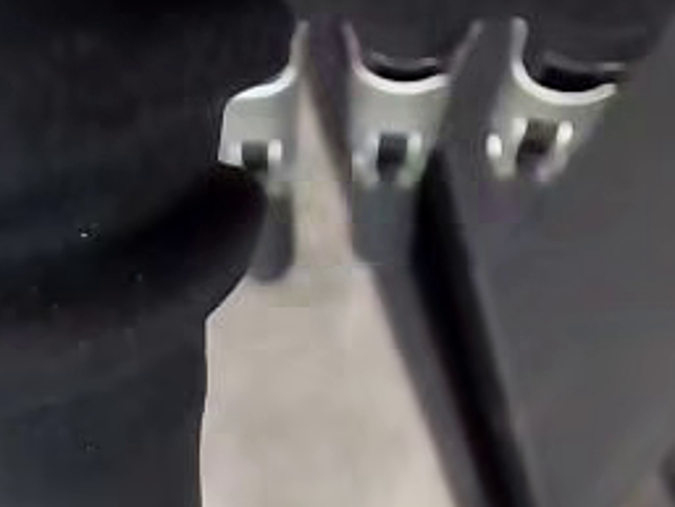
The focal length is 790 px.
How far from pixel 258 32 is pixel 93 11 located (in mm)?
17

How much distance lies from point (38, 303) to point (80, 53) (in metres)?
0.017

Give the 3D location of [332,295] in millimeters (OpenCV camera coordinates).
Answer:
(-2, 11, 199)

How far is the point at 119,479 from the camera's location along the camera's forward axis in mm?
68

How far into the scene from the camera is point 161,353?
0.065m

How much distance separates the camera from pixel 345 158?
0.631ft

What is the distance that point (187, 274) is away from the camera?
0.212 feet

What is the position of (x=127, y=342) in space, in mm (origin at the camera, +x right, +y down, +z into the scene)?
(-16, 7, 59)

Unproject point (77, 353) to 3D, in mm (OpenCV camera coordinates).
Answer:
(-19, 7, 56)

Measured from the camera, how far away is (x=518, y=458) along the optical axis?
0.895 ft

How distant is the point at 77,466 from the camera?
64mm

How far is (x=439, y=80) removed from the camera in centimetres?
12.5

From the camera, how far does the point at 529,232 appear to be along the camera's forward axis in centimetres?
25.0

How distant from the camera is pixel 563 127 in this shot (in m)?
0.128
